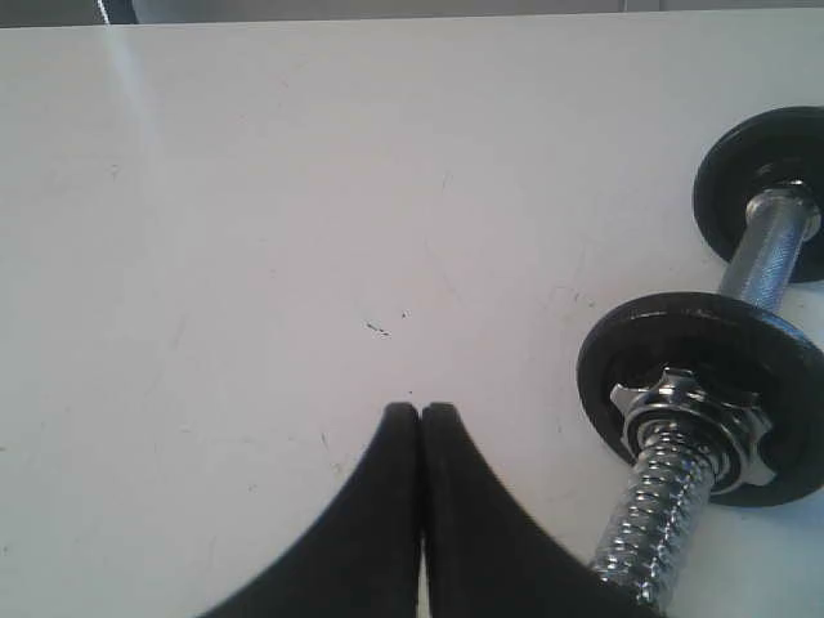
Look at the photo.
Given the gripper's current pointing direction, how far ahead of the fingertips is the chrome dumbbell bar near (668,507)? 5.0 centimeters in the pointing direction.
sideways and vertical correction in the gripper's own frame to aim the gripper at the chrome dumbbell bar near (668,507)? It's 7.4 centimeters right and 5.5 centimeters down in the gripper's frame.
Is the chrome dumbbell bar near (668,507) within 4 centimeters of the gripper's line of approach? No
